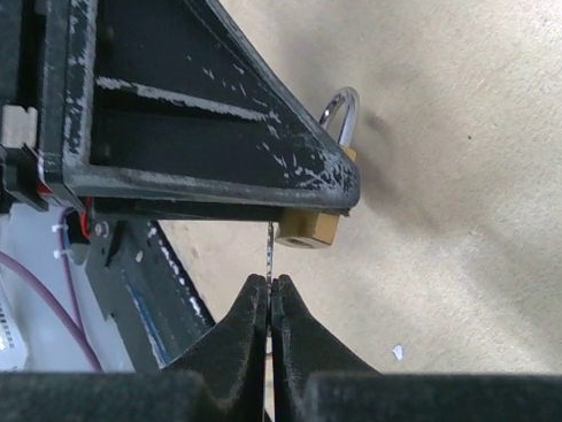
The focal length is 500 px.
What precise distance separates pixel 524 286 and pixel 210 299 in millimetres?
195

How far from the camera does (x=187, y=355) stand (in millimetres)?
86

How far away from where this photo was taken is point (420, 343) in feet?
0.610

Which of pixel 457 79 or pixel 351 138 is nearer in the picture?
pixel 457 79

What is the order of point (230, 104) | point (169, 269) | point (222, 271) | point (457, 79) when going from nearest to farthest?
point (230, 104) < point (457, 79) < point (222, 271) < point (169, 269)

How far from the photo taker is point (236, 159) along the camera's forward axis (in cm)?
13.6

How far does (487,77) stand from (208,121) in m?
0.093

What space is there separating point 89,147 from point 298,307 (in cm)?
5.9

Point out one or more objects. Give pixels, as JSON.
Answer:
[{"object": "key", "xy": [270, 251]}]

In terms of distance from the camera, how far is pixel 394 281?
19.5 cm

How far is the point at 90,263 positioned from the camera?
458mm

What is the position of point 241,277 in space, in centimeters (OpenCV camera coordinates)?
(-2.2, 3.7, 27.9)

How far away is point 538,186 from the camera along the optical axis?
0.497ft

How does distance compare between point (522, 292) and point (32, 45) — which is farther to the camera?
point (522, 292)

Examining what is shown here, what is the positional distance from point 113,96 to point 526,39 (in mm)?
122

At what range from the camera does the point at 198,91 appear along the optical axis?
0.134m

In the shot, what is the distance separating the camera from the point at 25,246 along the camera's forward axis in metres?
0.658

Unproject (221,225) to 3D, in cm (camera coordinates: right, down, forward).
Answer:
(-3.5, 0.9, 29.3)
